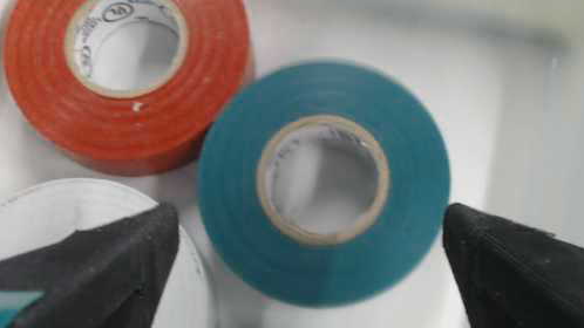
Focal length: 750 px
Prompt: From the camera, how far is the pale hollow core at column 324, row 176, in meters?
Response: 0.219 m

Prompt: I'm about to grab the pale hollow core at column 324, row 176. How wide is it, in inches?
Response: 1.4 in

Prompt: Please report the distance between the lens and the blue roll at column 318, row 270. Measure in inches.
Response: 8.0 in

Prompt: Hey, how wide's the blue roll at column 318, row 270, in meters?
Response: 0.070 m

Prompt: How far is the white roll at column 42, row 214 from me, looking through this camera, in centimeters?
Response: 20.5 cm

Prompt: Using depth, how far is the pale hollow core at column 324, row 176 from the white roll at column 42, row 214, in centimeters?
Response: 8.0 cm

